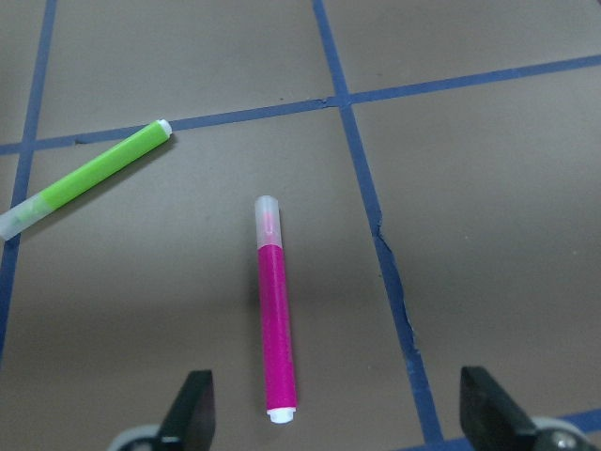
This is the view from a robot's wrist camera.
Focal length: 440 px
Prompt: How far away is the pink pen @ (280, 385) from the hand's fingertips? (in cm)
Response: 7.7 cm.

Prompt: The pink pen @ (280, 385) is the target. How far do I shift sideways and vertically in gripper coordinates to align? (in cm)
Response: Left by 2.4 cm, down by 3.3 cm.

